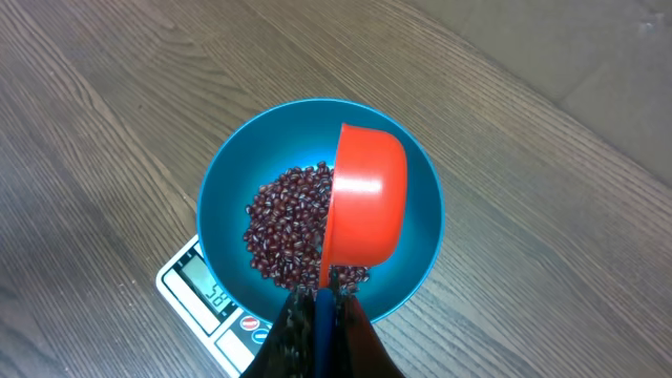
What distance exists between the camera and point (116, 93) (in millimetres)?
383

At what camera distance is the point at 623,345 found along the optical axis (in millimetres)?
296

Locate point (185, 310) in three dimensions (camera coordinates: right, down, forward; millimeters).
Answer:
(-125, 103, 285)

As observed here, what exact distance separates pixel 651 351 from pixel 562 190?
0.155 meters

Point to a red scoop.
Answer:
[368,205]

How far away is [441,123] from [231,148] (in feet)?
0.778

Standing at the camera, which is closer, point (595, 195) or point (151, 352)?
point (151, 352)

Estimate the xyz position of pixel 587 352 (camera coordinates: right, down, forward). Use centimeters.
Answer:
(22.1, 14.3, 29.3)

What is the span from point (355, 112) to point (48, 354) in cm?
32.4

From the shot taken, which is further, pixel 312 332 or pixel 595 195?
pixel 595 195

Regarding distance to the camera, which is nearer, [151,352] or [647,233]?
[151,352]

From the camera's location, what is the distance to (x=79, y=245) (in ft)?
1.042

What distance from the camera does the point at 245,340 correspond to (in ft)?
0.901

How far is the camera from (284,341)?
0.211 feet

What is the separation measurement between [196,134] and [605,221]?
43.1cm

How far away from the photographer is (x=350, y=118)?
0.274 metres

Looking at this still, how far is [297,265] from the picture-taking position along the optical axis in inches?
10.66

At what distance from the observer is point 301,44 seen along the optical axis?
0.418 m
